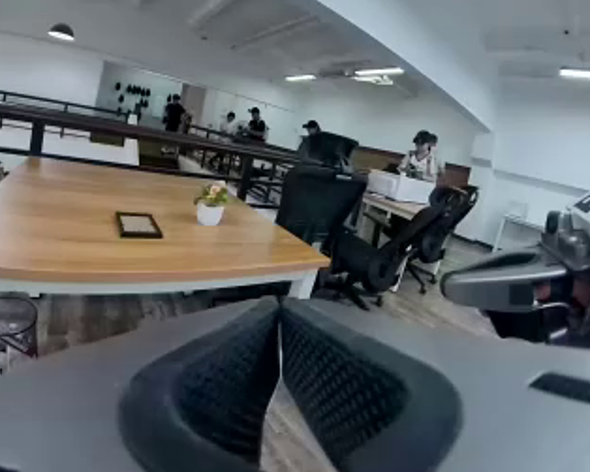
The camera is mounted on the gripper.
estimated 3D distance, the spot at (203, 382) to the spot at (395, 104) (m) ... 6.19
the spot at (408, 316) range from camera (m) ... 2.20
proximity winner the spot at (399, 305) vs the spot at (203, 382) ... spot at (203, 382)
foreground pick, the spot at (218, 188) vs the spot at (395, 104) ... spot at (218, 188)
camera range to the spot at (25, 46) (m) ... 3.12
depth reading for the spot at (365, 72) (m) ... 4.61
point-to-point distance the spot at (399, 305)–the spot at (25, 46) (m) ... 7.08
